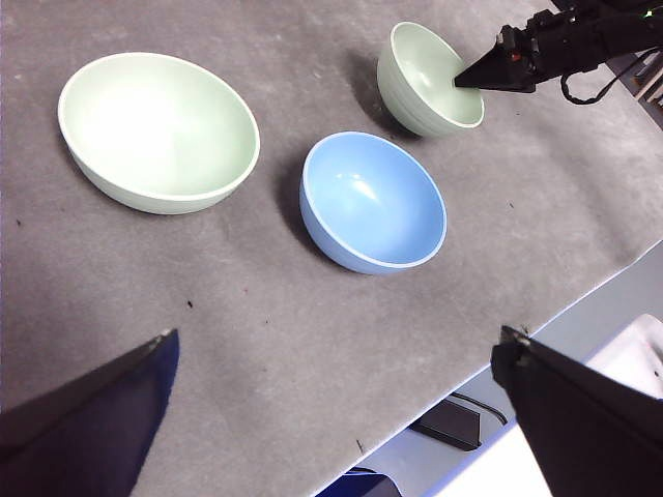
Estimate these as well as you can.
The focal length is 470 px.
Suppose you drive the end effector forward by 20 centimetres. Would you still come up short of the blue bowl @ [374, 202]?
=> yep
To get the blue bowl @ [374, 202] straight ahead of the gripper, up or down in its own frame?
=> down
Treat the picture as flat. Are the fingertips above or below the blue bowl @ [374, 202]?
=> below
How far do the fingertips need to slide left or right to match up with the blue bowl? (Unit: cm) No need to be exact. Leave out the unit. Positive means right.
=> 3
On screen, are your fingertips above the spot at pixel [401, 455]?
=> yep
